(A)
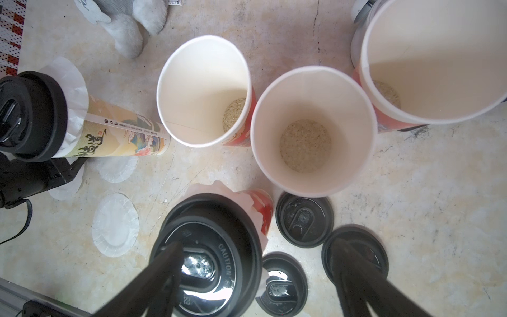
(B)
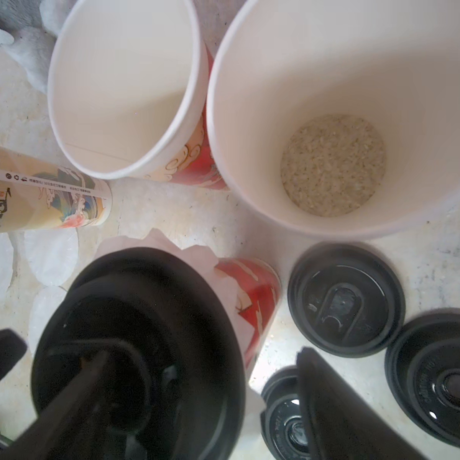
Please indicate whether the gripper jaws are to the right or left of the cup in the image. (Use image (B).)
right
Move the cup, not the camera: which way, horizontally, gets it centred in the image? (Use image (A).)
left
